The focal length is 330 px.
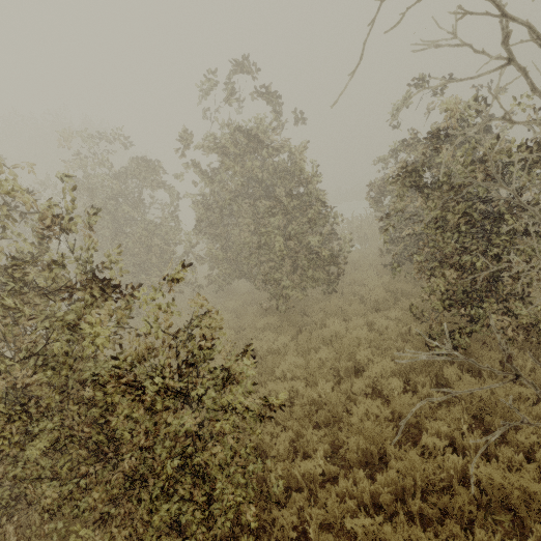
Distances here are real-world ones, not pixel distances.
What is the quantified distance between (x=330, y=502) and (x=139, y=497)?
2.29m

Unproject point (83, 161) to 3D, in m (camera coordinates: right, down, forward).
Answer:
(-5.90, -3.41, 10.46)

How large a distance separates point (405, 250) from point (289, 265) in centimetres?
422

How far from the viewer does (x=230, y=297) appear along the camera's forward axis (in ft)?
44.2

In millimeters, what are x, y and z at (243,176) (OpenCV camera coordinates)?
(-764, -2506, 9131)

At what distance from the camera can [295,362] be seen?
7.60m

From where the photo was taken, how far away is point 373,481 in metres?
4.56

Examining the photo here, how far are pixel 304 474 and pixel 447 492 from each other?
1863mm

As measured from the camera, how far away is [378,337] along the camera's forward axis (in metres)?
7.68

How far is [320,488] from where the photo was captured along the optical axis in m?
4.62

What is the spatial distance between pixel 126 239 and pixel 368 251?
1033 centimetres

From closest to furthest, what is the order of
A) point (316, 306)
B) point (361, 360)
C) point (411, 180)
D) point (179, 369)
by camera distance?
point (179, 369) → point (411, 180) → point (361, 360) → point (316, 306)

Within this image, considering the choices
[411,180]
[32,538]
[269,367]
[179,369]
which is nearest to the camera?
[179,369]

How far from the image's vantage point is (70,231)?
366cm

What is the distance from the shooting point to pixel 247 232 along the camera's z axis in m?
9.79

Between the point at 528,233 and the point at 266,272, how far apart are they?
561cm

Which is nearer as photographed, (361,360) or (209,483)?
(209,483)

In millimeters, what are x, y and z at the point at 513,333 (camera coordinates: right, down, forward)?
(3983, 1047, 5543)

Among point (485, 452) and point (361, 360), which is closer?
point (485, 452)

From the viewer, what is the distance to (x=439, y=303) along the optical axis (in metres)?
6.19

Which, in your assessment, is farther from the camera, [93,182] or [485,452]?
[93,182]

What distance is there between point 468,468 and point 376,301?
5.85 meters
